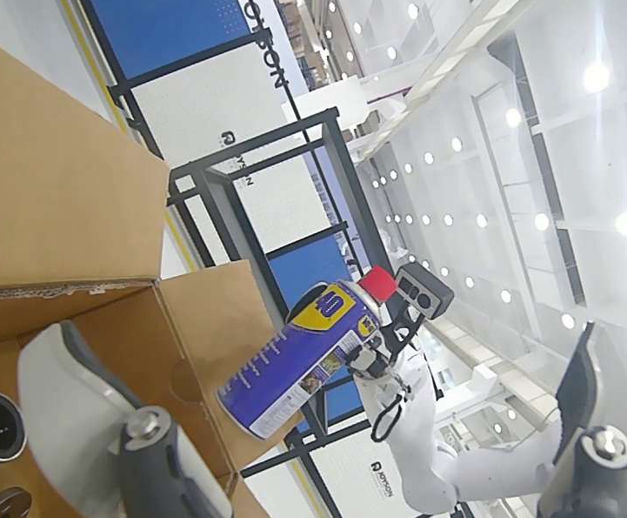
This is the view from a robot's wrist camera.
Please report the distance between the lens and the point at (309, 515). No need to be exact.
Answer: 291 cm.
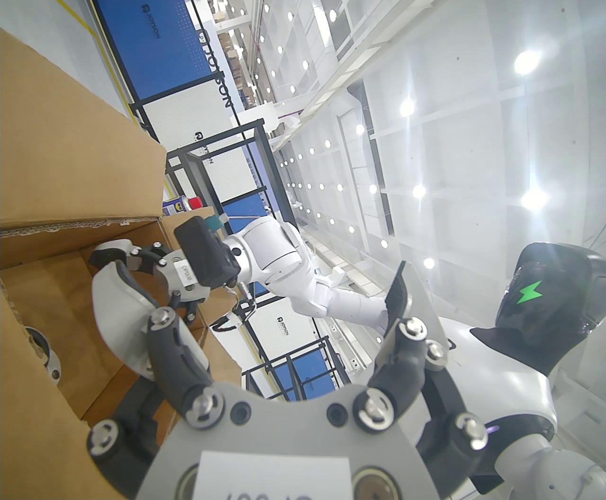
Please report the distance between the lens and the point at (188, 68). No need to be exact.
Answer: 241 cm.
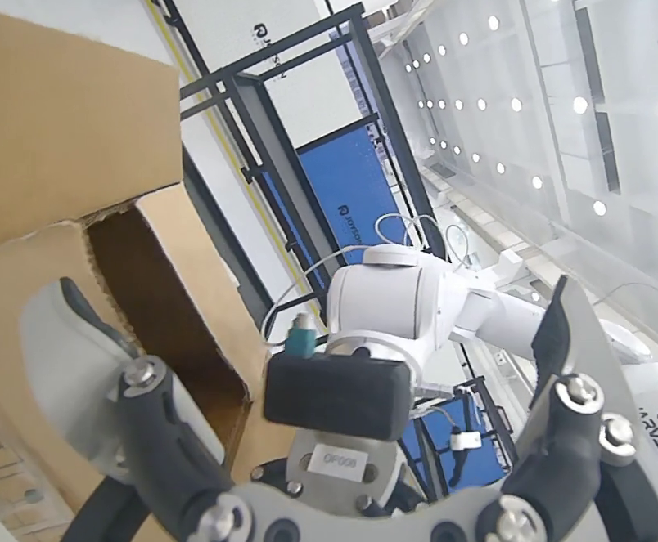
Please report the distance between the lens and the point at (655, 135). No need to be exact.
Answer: 454 cm.
